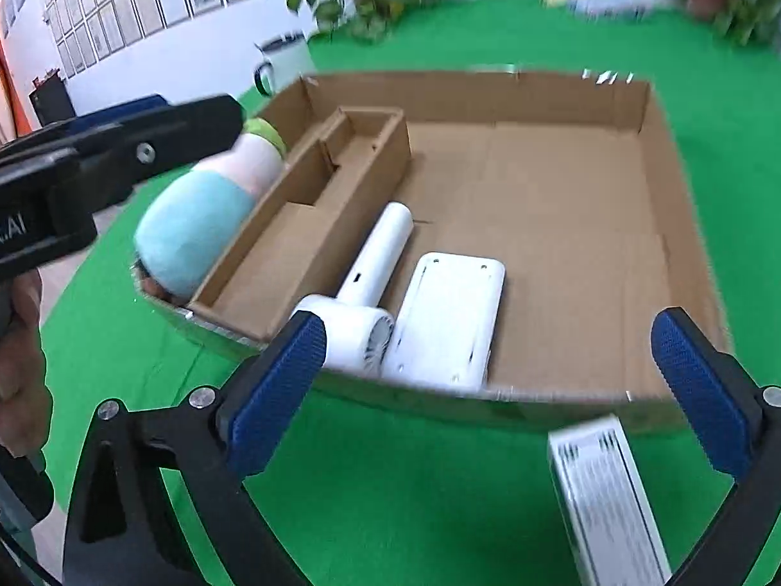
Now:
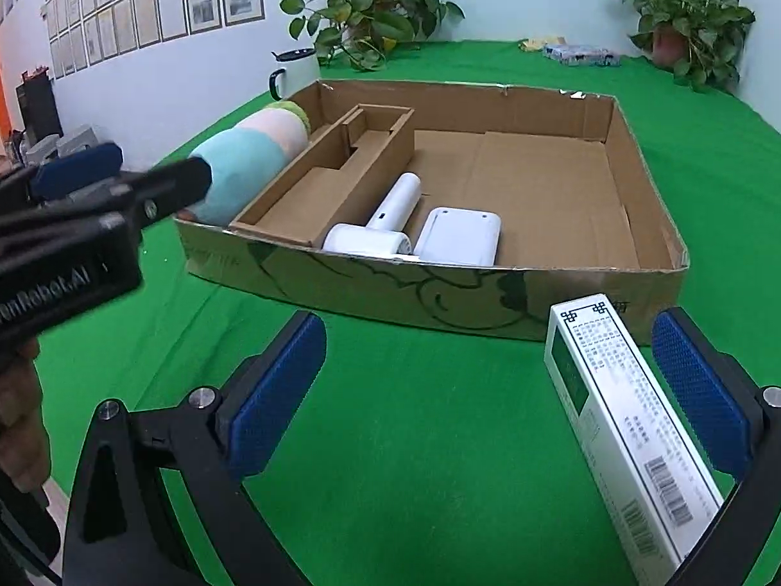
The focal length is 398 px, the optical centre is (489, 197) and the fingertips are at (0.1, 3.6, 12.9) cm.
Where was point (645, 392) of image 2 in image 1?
[643, 555]
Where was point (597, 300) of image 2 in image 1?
[607, 425]
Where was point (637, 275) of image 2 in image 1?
[653, 402]
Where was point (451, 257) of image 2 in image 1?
[438, 335]
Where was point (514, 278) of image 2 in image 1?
[505, 404]
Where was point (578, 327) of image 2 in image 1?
[577, 469]
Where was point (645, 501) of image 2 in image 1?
out of view
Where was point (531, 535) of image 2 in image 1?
out of view
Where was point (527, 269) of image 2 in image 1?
[518, 400]
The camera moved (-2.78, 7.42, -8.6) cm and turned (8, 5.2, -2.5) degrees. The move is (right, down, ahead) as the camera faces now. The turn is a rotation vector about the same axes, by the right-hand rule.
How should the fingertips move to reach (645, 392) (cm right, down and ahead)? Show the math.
Same point in image 1: (643, 555)
Lens distortion: too large to triangulate
Depth ≈ 17.7 cm
Right of the camera ≈ 8.1 cm
Down from the camera ≈ 10.1 cm
From the fingertips = (right, down, depth) - fingertips = (8.1, 10.1, 17.7) - (0.1, 3.6, 12.9) = (8.0, 6.5, 4.8) cm
Would the fingertips close on that exact spot? no
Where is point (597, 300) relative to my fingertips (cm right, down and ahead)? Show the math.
Same point in image 1: (607, 425)
Lens distortion: too large to triangulate
Depth ≈ 23.6 cm
Right of the camera ≈ 6.7 cm
Down from the camera ≈ 6.4 cm
From the fingertips = (right, down, depth) - fingertips = (6.7, 6.4, 23.6) - (0.1, 3.6, 12.9) = (6.6, 2.8, 10.7) cm
Would the fingertips close on that exact spot? no
